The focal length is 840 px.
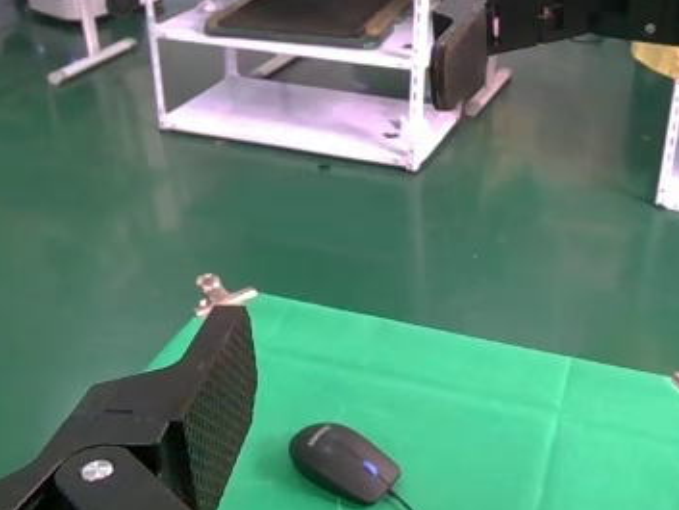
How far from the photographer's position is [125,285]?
7.316 feet

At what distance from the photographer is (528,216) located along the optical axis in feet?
8.041

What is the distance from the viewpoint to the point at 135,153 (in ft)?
9.439

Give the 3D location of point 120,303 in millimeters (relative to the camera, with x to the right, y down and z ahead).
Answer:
(-527, 120, 2165)

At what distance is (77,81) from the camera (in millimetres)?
3402

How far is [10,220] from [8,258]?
20.7 cm

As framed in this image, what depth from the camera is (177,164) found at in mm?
2800

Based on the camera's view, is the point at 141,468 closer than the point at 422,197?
Yes

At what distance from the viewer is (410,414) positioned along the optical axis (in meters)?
0.803

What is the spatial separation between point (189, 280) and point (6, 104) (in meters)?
1.411

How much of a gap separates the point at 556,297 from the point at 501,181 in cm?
64.3

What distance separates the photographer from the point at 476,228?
7.893ft

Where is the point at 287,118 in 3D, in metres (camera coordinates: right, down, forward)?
(-0.169, -0.479, 3.032)

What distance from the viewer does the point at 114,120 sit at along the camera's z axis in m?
3.098

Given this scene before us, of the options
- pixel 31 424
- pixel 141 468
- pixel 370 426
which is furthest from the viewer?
pixel 31 424

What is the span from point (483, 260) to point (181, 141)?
47.57 inches

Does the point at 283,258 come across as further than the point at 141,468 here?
Yes

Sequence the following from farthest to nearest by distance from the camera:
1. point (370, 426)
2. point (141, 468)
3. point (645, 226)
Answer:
1. point (645, 226)
2. point (370, 426)
3. point (141, 468)

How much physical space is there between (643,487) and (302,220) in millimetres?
1837

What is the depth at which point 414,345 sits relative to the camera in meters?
0.889

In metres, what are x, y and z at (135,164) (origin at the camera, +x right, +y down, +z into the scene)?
(-0.632, -0.285, 2.805)

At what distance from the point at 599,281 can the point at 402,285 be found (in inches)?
20.47

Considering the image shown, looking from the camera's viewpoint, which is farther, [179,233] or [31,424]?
[179,233]
